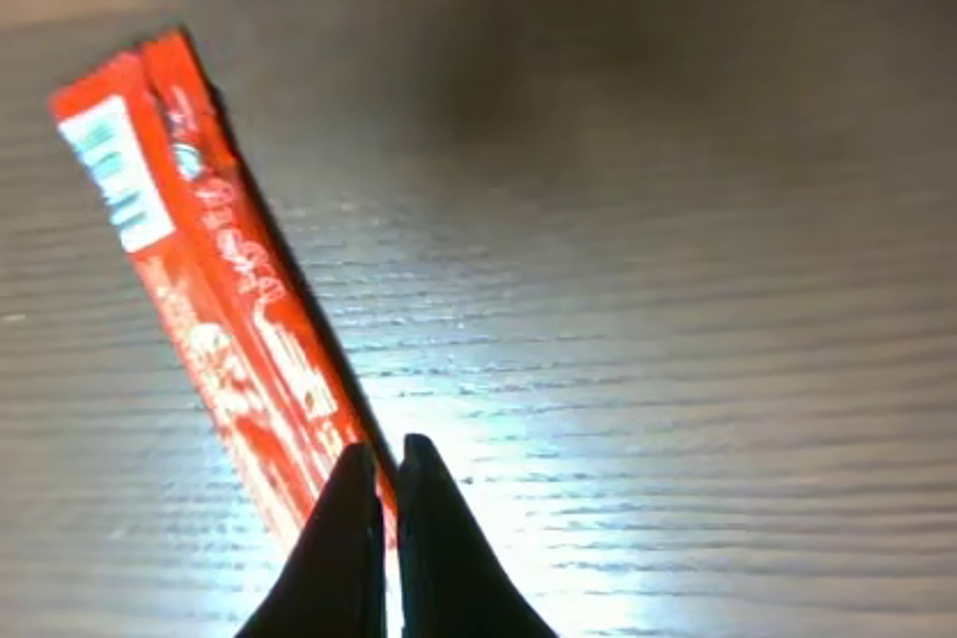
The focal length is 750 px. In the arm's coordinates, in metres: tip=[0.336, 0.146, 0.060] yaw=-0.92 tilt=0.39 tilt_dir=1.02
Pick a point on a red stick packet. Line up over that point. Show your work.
Red stick packet: at (228, 317)
Going straight down, the gripper lands at: (420, 367)
Offset right in the image ~ -0.042 m
Offset up in the image ~ 0.011 m
Image right, in the arm's axes = (cos(yaw), sin(yaw)) = (cos(-0.92), sin(-0.92)) = (0.606, -0.796)
Image up, in the arm's axes = (-sin(yaw), cos(yaw)) = (0.796, 0.606)
Move = offset right * image right + offset up * image up = -0.042 * (0.606, -0.796) + 0.011 * (0.796, 0.606) = (-0.017, 0.040) m
Goal = tip + move = (0.336, 0.146) + (-0.017, 0.040) = (0.319, 0.186) m
Distance to move = sqrt((-0.017)**2 + 0.040**2) = 0.043 m
Lined up before the move (within 0.02 m)? 0.043 >= 0.02, so no
